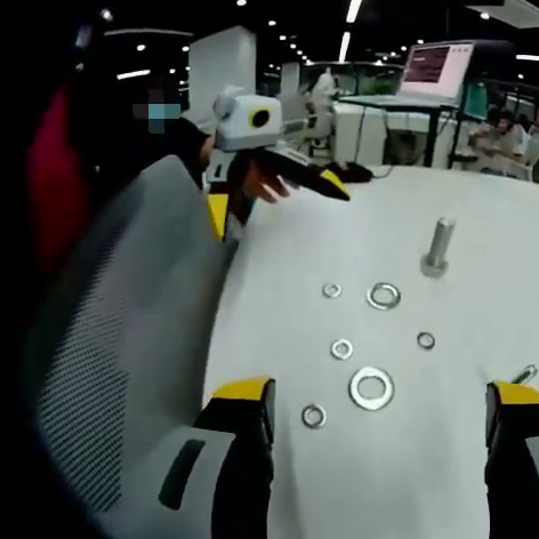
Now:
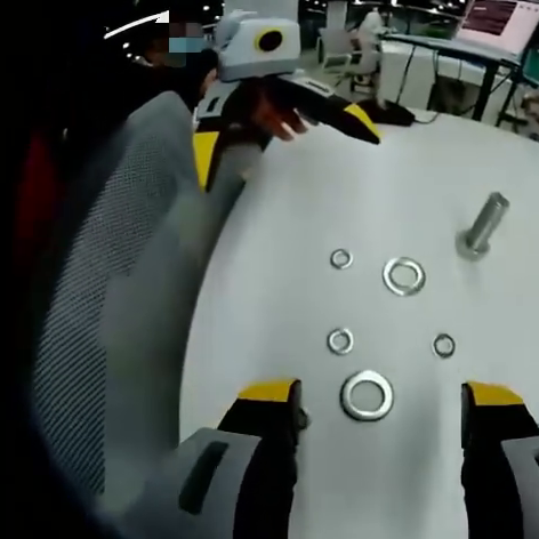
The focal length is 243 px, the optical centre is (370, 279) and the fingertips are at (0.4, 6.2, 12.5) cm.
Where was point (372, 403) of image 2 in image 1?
[377, 394]
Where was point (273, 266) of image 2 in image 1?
[276, 302]
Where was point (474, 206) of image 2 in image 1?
[429, 234]
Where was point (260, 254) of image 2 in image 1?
[263, 294]
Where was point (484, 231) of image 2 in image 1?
[440, 250]
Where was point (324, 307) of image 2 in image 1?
[322, 327]
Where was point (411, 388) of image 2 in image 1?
[407, 377]
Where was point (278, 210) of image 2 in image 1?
[272, 259]
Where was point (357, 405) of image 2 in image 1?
[363, 397]
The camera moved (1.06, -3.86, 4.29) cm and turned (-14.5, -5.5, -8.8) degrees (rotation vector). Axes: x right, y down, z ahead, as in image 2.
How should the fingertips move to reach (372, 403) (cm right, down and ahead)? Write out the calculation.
In image 1: (377, 394)
Lens distortion: significant, but it mostly cancels in the depth
With the camera's turn undone = (377, 394) rotated by (14.5, 5.5, 8.8) degrees = (387, 327)
Parallax in y = 327 - 403 = -76 px
Pixels from centre = 327 - 279 = 48 px
Depth = (focal length × move down - pixels from centre × move ahead) / parallax = (243 × (-3.86) - 48 × 4.29) / (-76) = (-937.98 - 205.92) / (-76) = -1143.9 / (-76) = 15.1 cm
Right of the camera ≈ 0.1 cm
Down from the camera ≈ 8.6 cm
From the fingertips = (right, down, depth) - fingertips = (0.1, 8.6, 15.1) - (0.4, 6.2, 12.5) = (-0.3, 2.4, 2.6) cm
Between the fingers? no
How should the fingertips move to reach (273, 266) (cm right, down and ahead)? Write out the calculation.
In image 1: (276, 302)
Lens distortion: small
With the camera's turn undone = (276, 302) rotated by (14.5, 5.5, 8.8) degrees = (303, 228)
Parallax in y = 228 - 266 = -38 px
Pixels from centre = 228 - 279 = -51 px
Depth = (focal length × move down - pixels from centre × move ahead) / parallax = (243 × (-3.86) - (-51) × 4.29) / (-38) = (-937.98 - (-218.79)) / (-38) = -719.19 / (-38) = 18.9 cm
Right of the camera ≈ -8.0 cm
Down from the camera ≈ -1.1 cm
From the fingertips = (right, down, depth) - fingertips = (-8.0, -1.1, 18.9) - (0.4, 6.2, 12.5) = (-8.4, -7.3, 6.4) cm
Between the fingers? no
